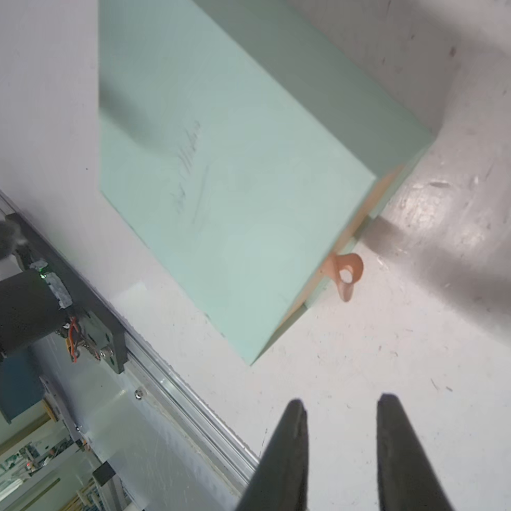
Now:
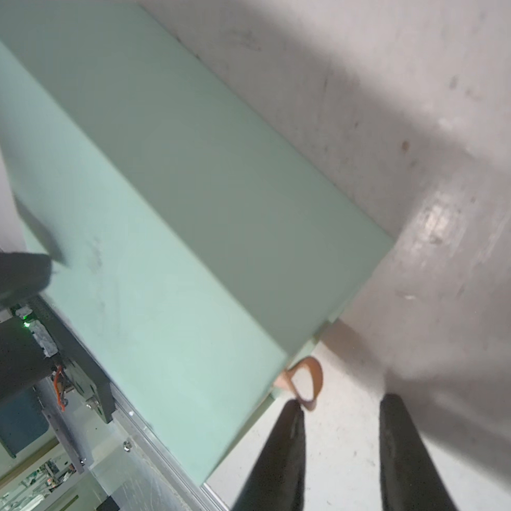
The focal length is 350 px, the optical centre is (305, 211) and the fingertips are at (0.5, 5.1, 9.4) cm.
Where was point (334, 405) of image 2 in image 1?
[365, 304]
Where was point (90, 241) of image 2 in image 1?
[188, 127]
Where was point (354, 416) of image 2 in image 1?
[382, 311]
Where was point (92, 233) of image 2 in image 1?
[193, 118]
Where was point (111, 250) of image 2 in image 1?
[210, 130]
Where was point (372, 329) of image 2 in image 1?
[409, 221]
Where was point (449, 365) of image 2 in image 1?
[474, 243]
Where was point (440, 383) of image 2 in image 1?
[464, 260]
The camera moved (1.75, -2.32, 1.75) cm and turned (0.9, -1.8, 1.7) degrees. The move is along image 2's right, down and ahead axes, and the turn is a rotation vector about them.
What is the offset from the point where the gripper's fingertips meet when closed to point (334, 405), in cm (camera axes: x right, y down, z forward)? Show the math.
Match in image 1: (365, 304)
Lens distortion: small
With the camera's turn undone = (365, 304) rotated by (-0.9, 1.8, -1.7) degrees = (380, 308)
Shift in y = 308 − 405 = -97 px
Pixels from centre = 308 − 211 = 97 px
Depth = (focal length × move down − pixels from centre × move ahead) ÷ shift = (350 × (-2.32) − 97 × 1.75) ÷ (-97) = (-812 − 169.75) ÷ (-97) = -981.75 ÷ (-97) = 10.1 cm
Right of the camera ≈ 0.8 cm
Down from the camera ≈ 5.2 cm
From the fingertips = (right, down, depth) − fingertips = (0.8, 5.2, 10.1) − (0.5, 5.1, 9.4) = (0.3, 0.1, 0.7) cm
Is that point where the fingertips would close? maybe
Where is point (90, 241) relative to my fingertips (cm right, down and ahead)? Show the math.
Match in image 1: (188, 127)
Lens distortion: small
With the camera's turn undone = (188, 127) rotated by (-0.9, 1.8, -1.7) degrees = (198, 137)
Shift in x = 198 − 90 = 108 px
Pixels from centre = 198 − 305 = -107 px
Depth = (focal length × move right − pixels from centre × move ahead) ÷ shift = (350 × 1.75 − (-107) × 1.75) ÷ 108 = (612.5 − (-187.25)) ÷ 108 = 799.75 ÷ 108 = 7.4 cm
Right of the camera = (x − centre x) × depth ÷ focal length = (90 − 305) × 7.4 ÷ 350 = -4.5 cm
Down from the camera = (y − centre y) × depth ÷ focal length = (241 − 211) × 7.4 ÷ 350 = 0.6 cm
From the fingertips = (right, down, depth) − fingertips = (-4.5, 0.6, 7.4) − (0.5, 5.1, 9.4) = (-5.0, -4.5, -2.0) cm
Is that point where the fingertips would close? no
